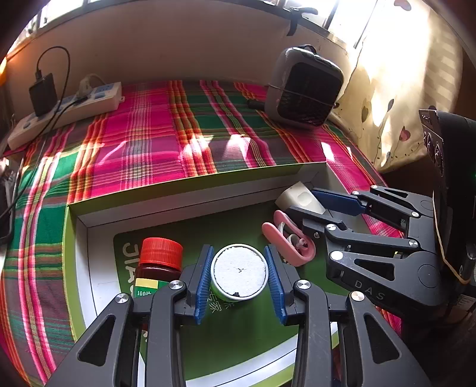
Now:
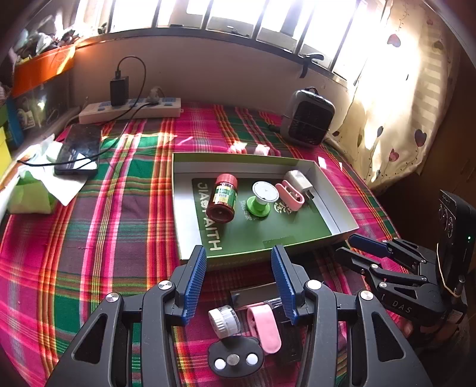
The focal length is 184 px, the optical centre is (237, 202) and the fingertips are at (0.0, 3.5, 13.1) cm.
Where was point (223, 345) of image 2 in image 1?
out of view
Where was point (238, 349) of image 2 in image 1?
out of view
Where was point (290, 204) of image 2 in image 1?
[290, 258]
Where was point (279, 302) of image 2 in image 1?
out of view
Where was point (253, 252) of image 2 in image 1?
out of view
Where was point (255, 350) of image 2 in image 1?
out of view
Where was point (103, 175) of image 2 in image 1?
[18, 240]
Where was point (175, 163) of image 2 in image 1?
[79, 217]
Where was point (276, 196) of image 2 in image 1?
[262, 280]
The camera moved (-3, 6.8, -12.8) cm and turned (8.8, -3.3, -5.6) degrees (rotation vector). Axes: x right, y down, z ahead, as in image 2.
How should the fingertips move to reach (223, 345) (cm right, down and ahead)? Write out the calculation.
Same point in image 1: out of view, so can't triangulate
Estimated depth: about 11.9 cm
Right of the camera: about -1.2 cm
Down from the camera: about 12.0 cm
Offset = (right, down, depth) - fingertips = (-1.2, 12.0, 11.9) - (0.0, 3.5, 13.1) = (-1.2, 8.5, -1.2) cm
If I closed now, would that point be between the fingertips? no
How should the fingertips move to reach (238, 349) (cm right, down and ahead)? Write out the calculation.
Same point in image 1: out of view, so can't triangulate
Estimated depth: about 11.5 cm
Right of the camera: about 0.1 cm
Down from the camera: about 12.0 cm
Offset = (right, down, depth) - fingertips = (0.1, 12.0, 11.5) - (0.0, 3.5, 13.1) = (0.1, 8.5, -1.6) cm
If I closed now, would that point be between the fingertips? no
